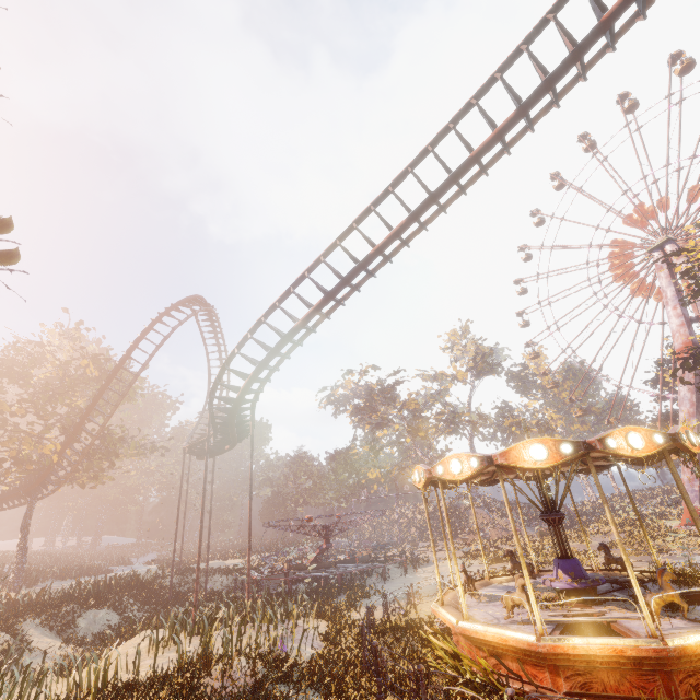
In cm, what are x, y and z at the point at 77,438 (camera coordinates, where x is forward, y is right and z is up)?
(2622, -2044, -660)

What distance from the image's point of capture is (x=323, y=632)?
1346cm

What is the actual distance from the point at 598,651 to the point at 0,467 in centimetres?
3300

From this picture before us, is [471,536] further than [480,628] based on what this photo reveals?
Yes

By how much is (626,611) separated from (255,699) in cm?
871

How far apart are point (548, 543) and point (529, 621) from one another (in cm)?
2822

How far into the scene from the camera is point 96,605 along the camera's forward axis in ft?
59.0

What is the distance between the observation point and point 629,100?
1757 inches

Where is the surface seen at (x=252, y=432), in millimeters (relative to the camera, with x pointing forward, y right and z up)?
(18078, -5056, -4265)

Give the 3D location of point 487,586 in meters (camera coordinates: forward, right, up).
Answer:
(12.16, 4.77, -8.22)

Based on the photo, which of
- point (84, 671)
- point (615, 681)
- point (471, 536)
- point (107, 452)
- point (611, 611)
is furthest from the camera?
point (471, 536)

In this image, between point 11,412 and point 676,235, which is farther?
point 676,235

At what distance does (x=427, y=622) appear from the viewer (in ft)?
41.5

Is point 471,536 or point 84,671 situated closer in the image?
point 84,671

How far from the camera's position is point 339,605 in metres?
16.5

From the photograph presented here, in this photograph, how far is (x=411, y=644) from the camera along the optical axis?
11.3 m

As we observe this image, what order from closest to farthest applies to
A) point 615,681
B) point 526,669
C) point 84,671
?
point 615,681 < point 526,669 < point 84,671

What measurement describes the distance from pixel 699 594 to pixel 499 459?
22.7ft

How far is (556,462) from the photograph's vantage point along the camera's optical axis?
307 inches

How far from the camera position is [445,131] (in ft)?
38.5

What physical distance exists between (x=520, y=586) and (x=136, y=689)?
912cm

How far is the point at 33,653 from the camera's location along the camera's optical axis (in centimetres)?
1373

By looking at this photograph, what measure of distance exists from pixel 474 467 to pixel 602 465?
6604 mm
